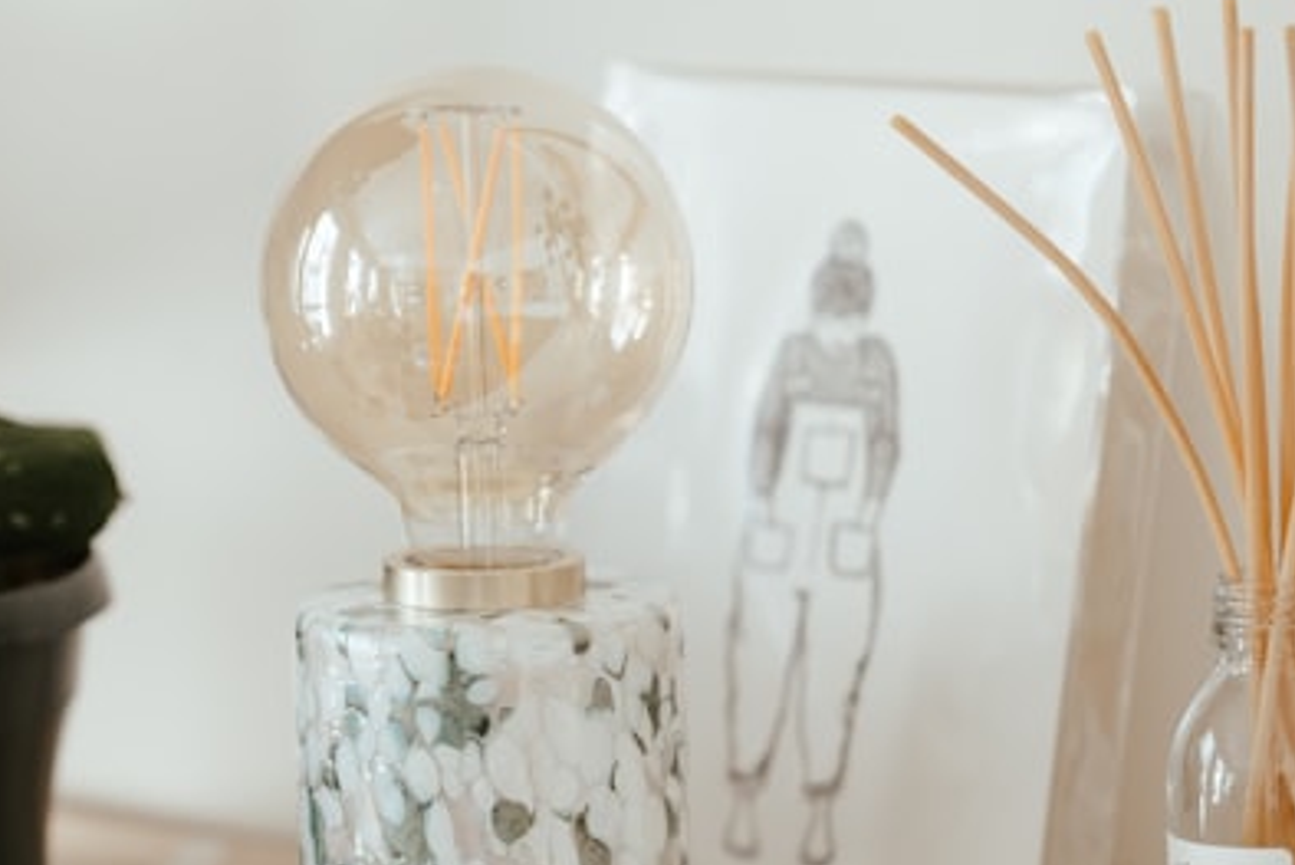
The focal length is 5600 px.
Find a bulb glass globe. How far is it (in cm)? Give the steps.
Location: (481, 320)
Edges: (481, 70), (481, 603)
Size in the image = 603 - 70 = 533 px
Actual size ~ 12.4 cm
Depth = focal length * actual size / size in the image = 5600 * 12.4 / 533 = 130.3 cm
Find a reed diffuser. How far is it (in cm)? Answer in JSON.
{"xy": [1276, 593], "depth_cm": 127.7}
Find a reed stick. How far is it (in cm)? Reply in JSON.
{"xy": [1247, 376], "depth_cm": 129.2}
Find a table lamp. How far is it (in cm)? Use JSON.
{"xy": [491, 613], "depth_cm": 128.1}
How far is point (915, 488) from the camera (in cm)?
137.0
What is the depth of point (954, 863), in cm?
136.7
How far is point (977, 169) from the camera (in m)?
1.36
